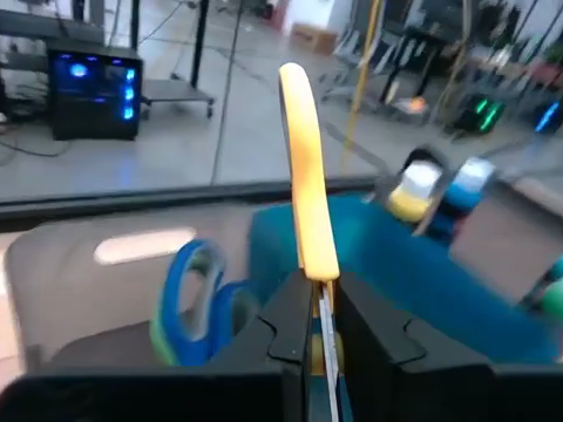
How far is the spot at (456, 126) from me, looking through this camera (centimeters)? Judging by eye, the spot at (456, 126) is 430 centimeters from the camera.
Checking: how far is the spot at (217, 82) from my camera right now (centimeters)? Along the camera's viewing axis, the spot at (217, 82) is 354 centimeters out.
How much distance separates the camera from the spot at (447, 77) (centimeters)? The distance between the lens and the spot at (447, 77) is 409 centimeters.
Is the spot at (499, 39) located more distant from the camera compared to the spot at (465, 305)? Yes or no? Yes
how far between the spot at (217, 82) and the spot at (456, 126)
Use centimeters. The distance of the spot at (217, 82) from the spot at (456, 126) is about 271 centimeters.
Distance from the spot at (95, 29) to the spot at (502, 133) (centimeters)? The actual distance between the spot at (502, 133) and the spot at (95, 29) is close to 439 centimeters.
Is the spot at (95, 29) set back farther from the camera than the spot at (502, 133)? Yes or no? No
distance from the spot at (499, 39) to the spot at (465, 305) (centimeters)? Measured in 3D, the distance from the spot at (499, 39) to the spot at (465, 305) is 483 centimeters.
